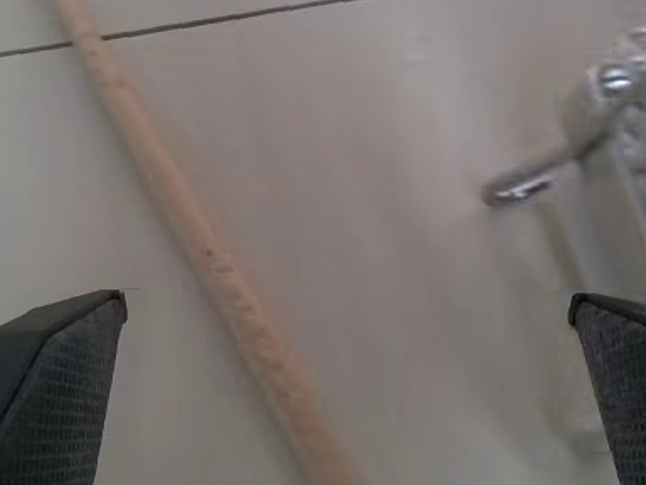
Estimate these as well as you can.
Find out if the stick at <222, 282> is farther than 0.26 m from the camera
no

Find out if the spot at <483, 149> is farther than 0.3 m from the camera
no

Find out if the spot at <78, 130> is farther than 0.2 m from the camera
no

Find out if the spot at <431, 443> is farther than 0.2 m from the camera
no

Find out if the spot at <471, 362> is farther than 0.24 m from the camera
no

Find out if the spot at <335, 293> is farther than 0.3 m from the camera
no

